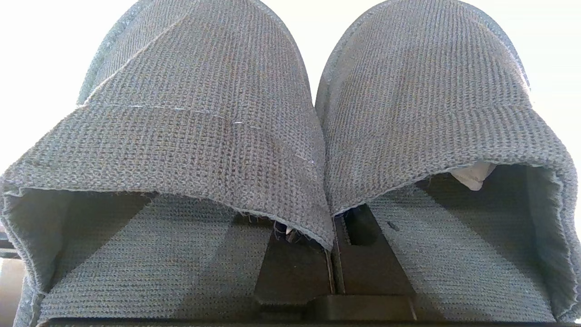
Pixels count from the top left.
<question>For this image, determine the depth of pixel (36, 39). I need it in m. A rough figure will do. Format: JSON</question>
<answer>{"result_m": 0.47}</answer>
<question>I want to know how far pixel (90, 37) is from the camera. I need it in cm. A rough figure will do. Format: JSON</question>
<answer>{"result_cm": 47}</answer>
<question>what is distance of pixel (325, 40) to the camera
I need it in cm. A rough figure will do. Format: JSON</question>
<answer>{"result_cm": 48}</answer>
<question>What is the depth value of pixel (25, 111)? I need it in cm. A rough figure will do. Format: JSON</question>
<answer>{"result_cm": 49}</answer>
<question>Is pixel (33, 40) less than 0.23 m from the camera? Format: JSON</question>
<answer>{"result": false}</answer>
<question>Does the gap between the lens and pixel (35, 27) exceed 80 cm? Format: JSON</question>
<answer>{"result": false}</answer>
